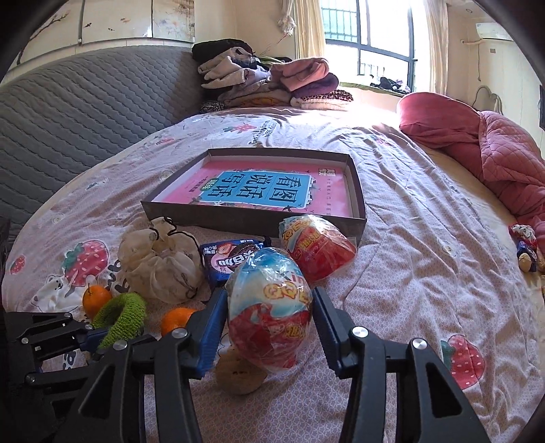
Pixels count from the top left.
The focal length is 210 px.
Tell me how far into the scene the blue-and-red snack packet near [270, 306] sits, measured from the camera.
3.8 in
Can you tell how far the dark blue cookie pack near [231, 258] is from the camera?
6.9 in
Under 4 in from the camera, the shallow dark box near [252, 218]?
Nope
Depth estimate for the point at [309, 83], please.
37.1 in
